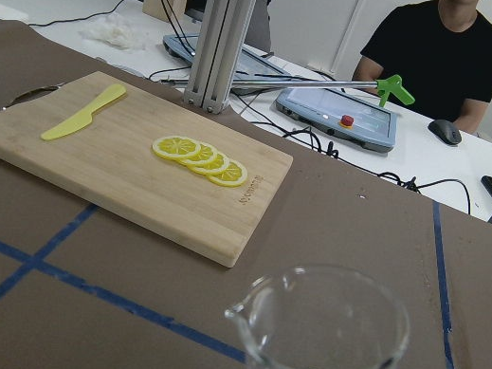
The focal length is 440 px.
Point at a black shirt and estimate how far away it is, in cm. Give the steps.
Position in the image: (446, 67)
Edge pixels: (394, 10), (484, 100)
Span in the image = sqrt((484 - 394)^2 + (100 - 10)^2) = 127 px
Physical span ≈ 46.4 cm
Distance from the camera = focal length * physical span / span in the image = 440 * 46.4 / 127 = 160.8 cm
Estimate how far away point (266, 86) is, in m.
1.040
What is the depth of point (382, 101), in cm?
121.2
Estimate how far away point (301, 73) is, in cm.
128.2
